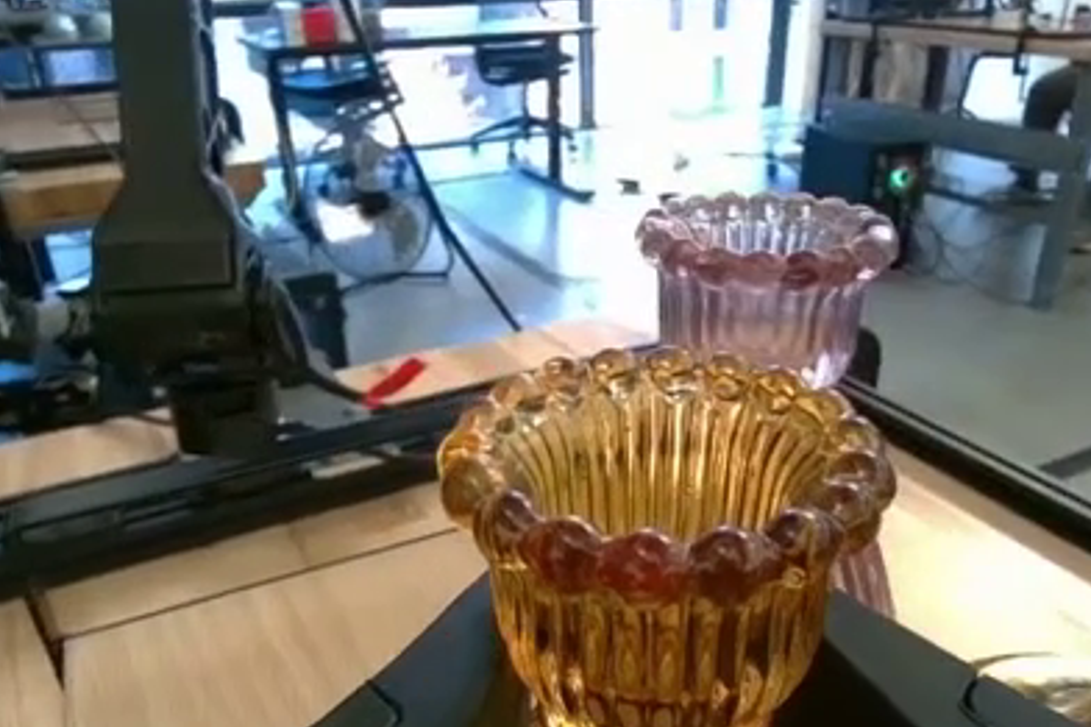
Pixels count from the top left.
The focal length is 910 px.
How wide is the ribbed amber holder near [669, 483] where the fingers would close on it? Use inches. approx. 1.5 inches
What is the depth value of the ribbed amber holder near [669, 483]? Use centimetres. approx. 9.8 centimetres
